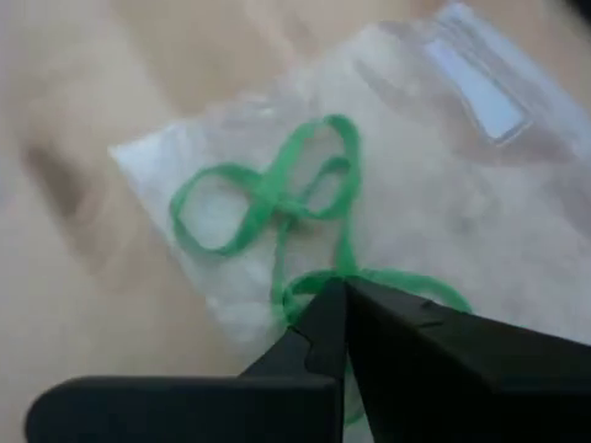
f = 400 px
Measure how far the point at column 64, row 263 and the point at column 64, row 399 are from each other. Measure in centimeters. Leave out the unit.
9.1
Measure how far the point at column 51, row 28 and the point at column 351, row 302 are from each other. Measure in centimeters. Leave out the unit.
14.3
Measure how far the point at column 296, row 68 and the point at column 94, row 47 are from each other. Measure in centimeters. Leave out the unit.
7.3
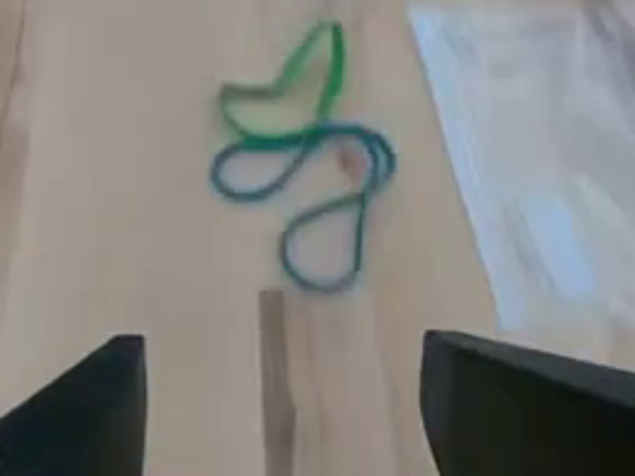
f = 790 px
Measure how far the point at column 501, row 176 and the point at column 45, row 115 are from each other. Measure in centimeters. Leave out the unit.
19.1
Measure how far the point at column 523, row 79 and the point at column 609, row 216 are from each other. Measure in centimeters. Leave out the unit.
7.4
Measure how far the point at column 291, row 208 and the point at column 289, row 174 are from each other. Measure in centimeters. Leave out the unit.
1.6
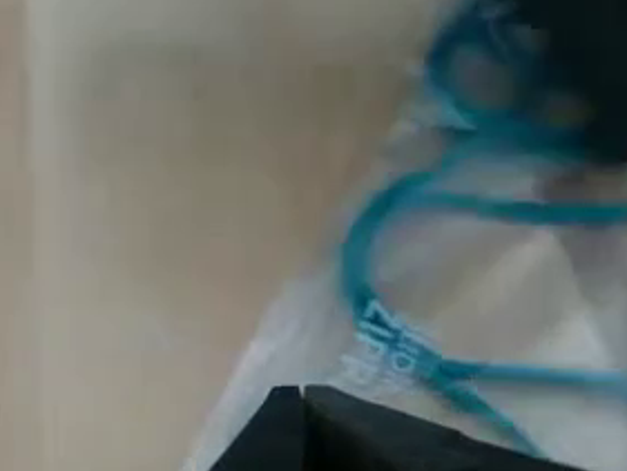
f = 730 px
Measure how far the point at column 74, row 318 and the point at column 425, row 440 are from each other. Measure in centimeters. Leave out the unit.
6.5
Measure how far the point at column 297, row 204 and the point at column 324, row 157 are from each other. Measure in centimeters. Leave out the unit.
1.1
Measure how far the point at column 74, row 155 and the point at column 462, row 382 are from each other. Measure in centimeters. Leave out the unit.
8.1
